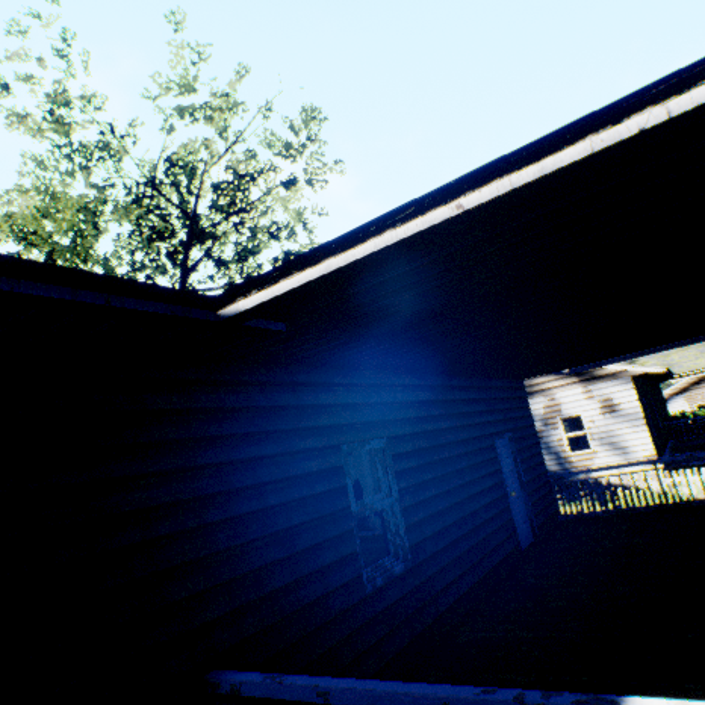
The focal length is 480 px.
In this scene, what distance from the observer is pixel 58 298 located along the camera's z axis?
2394 millimetres

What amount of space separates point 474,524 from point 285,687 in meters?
5.24

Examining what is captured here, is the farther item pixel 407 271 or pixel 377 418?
pixel 377 418

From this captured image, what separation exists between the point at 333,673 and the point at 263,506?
1.74 meters

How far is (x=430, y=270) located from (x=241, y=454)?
251 centimetres

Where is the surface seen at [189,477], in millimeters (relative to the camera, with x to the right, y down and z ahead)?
(-1298, 999, 4097)

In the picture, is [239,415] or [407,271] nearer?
[407,271]

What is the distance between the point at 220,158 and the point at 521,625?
2049cm

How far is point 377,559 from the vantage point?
1187cm

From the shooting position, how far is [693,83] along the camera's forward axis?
1.63 meters

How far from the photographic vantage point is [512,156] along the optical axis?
6.48 feet

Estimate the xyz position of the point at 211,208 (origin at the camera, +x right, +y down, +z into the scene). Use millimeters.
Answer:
(-6746, -7016, 23634)

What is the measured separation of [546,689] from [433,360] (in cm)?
388

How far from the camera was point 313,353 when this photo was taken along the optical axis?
5.05 metres

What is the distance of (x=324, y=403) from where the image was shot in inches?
225

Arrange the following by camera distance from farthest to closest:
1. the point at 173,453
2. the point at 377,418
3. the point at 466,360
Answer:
the point at 466,360 > the point at 377,418 > the point at 173,453

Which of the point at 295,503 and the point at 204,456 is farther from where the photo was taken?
the point at 295,503

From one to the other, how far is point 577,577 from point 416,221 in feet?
23.5

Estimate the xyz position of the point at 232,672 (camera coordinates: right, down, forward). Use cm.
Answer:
(-85, 231, 372)

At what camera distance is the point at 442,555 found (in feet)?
22.6

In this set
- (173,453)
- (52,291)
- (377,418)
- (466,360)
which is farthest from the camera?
(466,360)

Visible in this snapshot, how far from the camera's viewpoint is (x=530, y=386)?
66.6 feet

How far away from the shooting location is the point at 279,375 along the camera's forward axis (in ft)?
17.1
